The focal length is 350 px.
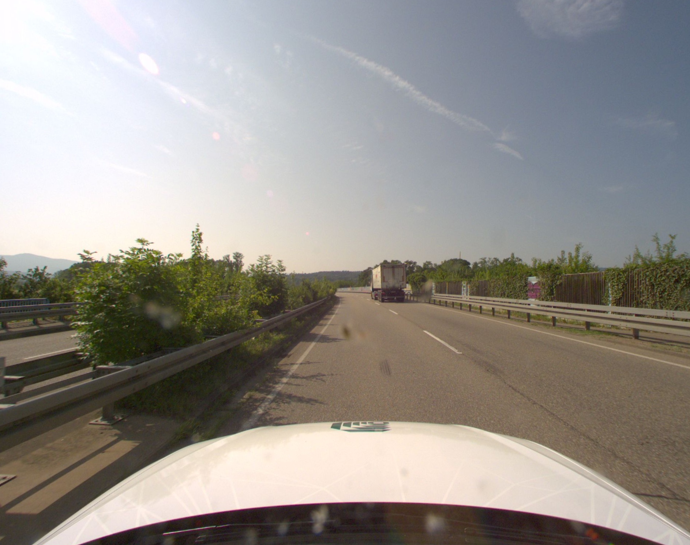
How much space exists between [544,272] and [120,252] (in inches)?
766

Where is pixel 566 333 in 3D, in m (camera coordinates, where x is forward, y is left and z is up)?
(10.52, -6.70, -1.84)

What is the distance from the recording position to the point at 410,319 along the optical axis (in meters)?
16.6

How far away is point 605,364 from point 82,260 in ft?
28.8

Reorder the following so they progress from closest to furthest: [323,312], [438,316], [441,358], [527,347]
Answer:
[441,358], [527,347], [438,316], [323,312]

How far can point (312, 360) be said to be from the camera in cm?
772

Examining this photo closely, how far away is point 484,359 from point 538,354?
1.37m

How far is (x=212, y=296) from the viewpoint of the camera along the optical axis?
691cm

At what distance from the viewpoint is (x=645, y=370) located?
5988mm

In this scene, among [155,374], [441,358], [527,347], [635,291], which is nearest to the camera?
[155,374]

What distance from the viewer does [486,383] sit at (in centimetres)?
547

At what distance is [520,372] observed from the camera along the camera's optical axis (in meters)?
6.10

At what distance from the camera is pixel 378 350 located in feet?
28.5

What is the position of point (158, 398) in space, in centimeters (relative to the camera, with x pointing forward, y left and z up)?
(458, 240, -161)

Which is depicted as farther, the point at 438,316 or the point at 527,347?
the point at 438,316

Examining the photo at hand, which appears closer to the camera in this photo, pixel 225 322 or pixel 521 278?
pixel 225 322

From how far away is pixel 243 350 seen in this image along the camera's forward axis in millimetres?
7964

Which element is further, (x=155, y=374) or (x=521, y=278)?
(x=521, y=278)

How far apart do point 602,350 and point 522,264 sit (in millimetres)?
19246

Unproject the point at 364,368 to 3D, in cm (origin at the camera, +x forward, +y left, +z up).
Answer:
(680, -38, -184)

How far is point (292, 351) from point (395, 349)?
8.55 feet

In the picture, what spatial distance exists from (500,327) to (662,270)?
5.49 metres

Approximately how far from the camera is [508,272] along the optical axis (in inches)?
921
